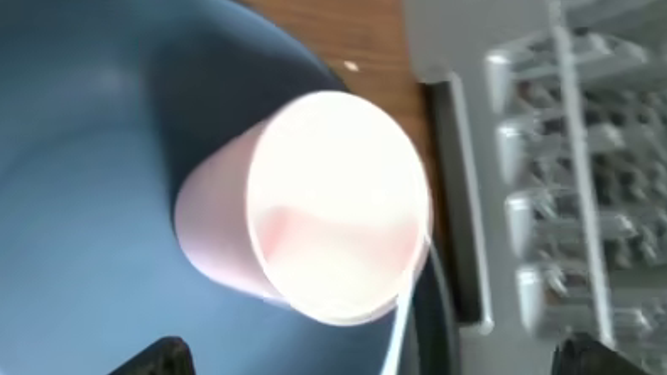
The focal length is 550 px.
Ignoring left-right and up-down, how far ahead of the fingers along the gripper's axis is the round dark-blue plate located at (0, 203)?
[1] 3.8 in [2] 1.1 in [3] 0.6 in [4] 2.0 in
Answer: 1
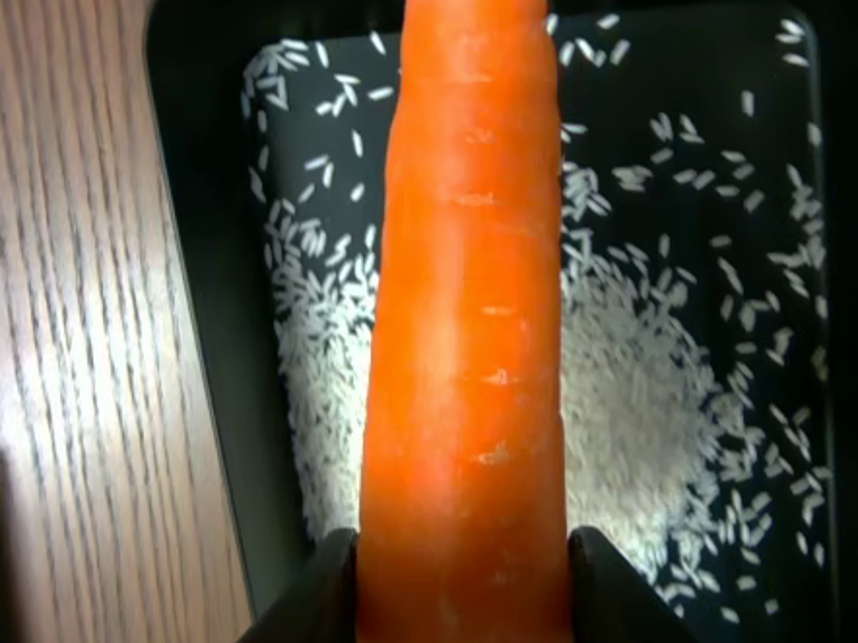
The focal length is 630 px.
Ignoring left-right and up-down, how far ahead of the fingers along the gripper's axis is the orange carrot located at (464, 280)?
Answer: 0.4 in
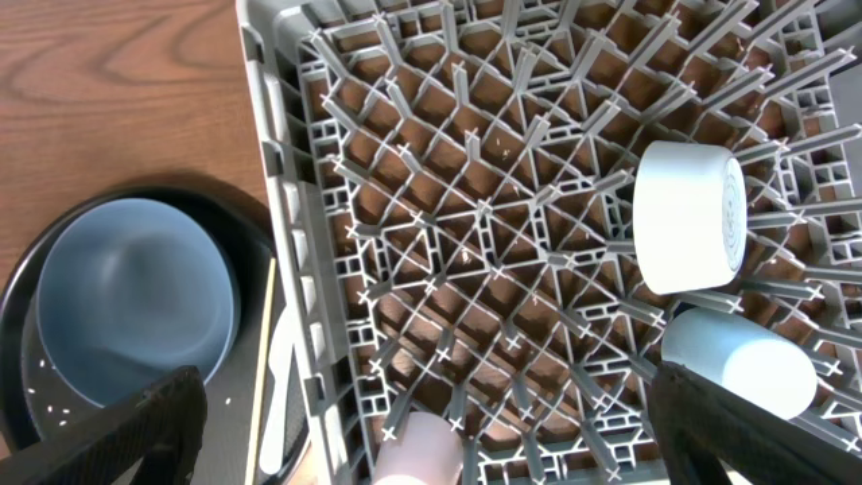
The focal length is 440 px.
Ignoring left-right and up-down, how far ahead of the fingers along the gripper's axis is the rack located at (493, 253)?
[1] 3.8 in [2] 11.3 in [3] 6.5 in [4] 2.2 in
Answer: 2
